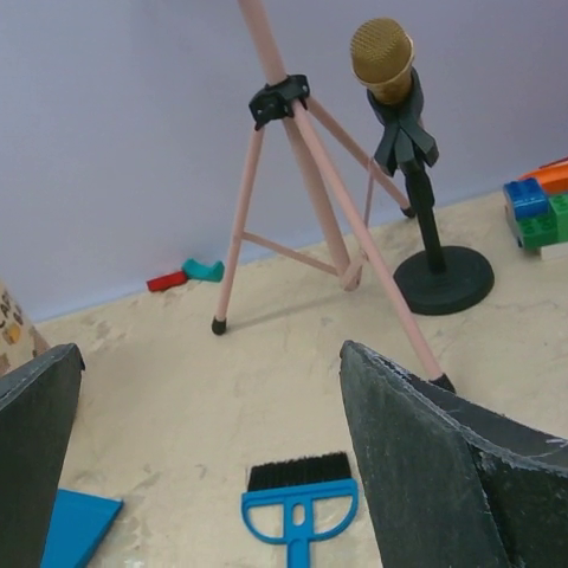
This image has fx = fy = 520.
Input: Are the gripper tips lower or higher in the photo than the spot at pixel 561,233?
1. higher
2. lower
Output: 2
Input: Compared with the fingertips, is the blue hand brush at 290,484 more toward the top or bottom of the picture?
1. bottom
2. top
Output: 1
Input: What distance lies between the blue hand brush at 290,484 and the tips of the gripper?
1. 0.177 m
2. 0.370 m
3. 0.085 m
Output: 2
